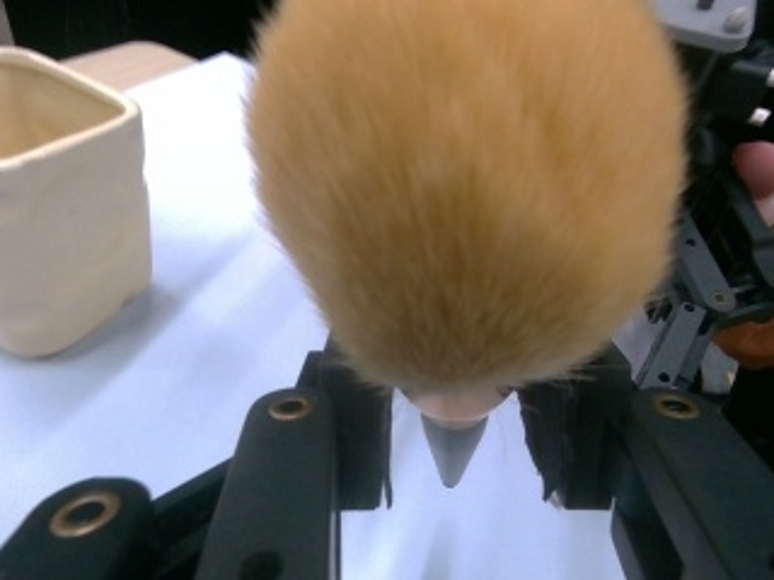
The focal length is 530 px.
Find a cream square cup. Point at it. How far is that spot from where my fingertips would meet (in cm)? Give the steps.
Where the fingertips would meet: pixel (449, 325), depth ≈ 11.4 cm
Cream square cup: pixel (13, 192), depth ≈ 18.6 cm
Forward = object depth - fingertip depth = 18.6 - 11.4 = 7.2 cm
Right of the fingertips ≈ -14.9 cm
Down from the fingertips ≈ -4.3 cm
Distance = sqrt(forward^2 + right^2 + down^2) = sqrt(7.2^2 + (-14.9)^2 + (-4.3)^2) = 17.1 cm
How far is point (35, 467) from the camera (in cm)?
21.3
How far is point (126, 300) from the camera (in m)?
0.277
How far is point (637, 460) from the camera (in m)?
0.069
